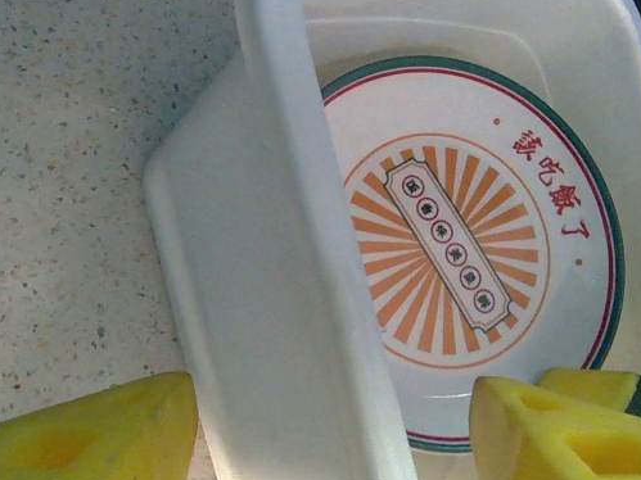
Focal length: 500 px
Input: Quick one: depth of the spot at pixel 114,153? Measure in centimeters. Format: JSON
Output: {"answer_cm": 26.2}
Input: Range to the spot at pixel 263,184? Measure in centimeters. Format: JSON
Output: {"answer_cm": 15.7}
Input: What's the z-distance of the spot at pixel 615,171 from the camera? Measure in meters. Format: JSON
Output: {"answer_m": 0.261}
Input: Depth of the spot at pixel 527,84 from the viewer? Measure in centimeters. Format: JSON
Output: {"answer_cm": 27.8}
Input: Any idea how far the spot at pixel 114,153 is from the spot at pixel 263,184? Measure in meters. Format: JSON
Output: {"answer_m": 0.141}
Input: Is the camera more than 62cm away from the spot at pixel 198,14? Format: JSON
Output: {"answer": false}
